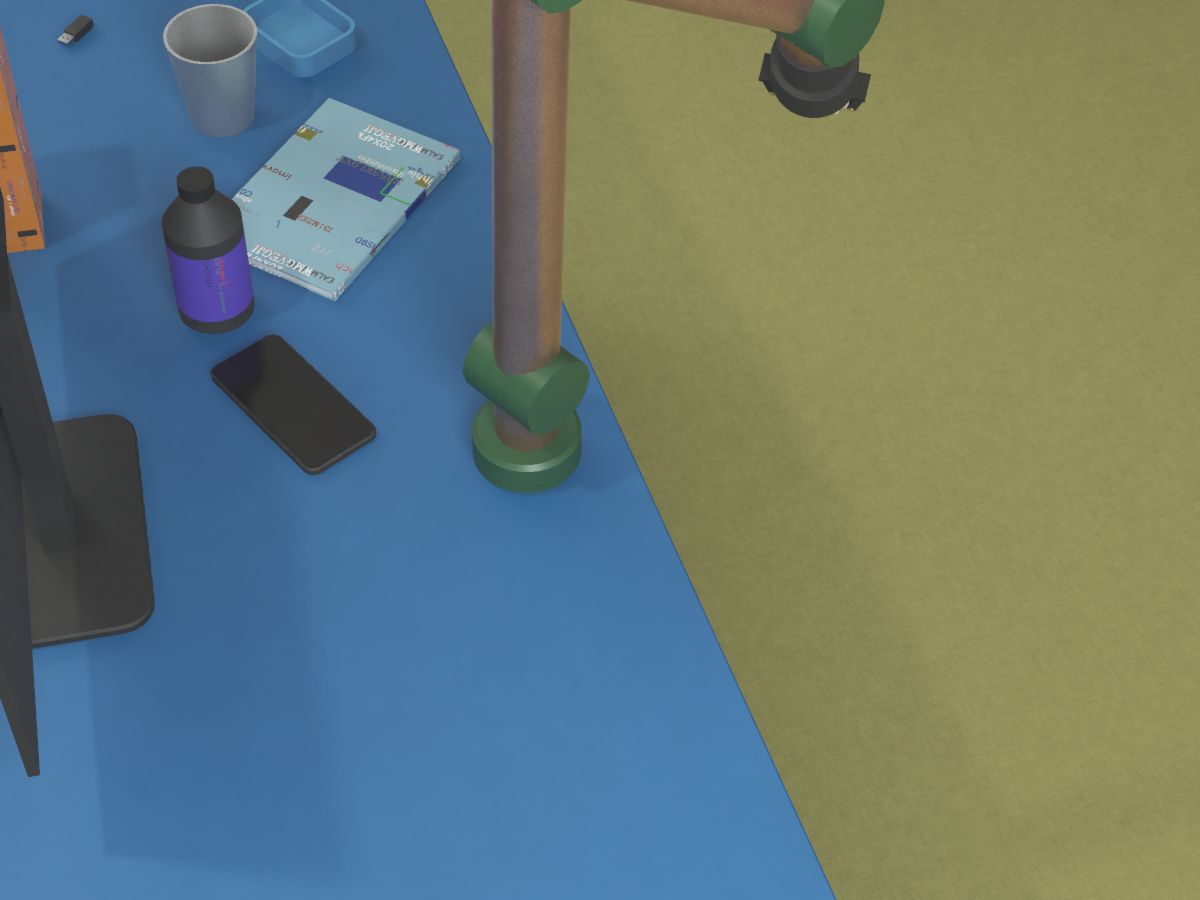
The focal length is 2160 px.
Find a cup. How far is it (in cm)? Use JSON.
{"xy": [215, 66], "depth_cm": 193.3}
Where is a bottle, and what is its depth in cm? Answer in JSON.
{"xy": [207, 255], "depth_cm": 178.2}
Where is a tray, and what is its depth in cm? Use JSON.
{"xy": [302, 34], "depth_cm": 210.5}
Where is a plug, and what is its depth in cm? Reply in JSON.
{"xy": [76, 30], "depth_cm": 209.2}
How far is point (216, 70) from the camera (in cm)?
193.8
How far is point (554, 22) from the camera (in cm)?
141.2
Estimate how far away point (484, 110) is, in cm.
336.8
